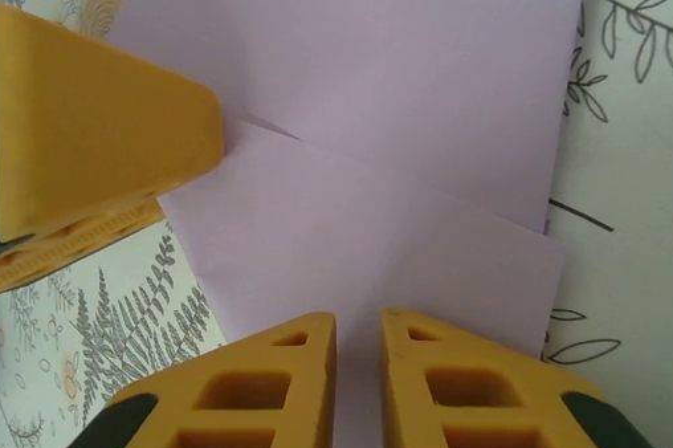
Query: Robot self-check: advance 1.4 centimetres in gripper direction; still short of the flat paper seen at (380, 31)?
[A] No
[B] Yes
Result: [B]
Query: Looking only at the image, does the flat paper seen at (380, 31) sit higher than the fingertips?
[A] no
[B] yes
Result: [B]
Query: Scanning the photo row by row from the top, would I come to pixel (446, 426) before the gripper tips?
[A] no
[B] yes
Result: [A]
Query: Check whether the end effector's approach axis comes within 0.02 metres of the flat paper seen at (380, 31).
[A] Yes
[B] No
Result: [B]
